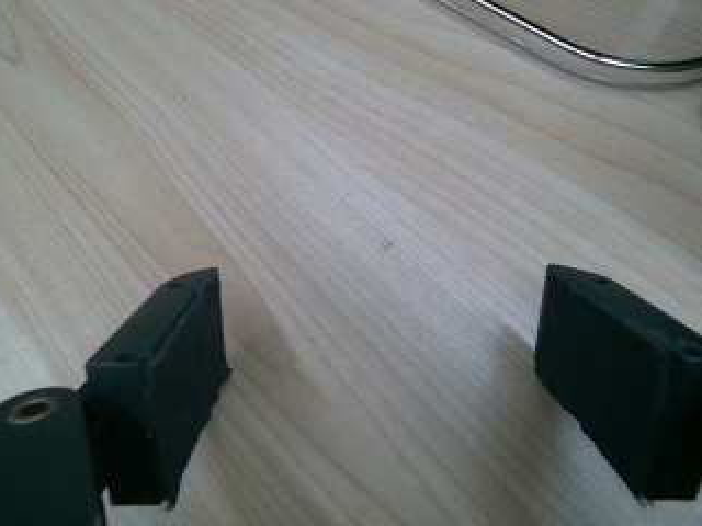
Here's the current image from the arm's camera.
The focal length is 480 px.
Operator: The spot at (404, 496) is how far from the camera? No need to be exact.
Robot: approximately 9 cm
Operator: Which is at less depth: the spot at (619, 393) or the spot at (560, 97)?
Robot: the spot at (619, 393)
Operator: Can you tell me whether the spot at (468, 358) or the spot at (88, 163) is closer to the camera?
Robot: the spot at (468, 358)
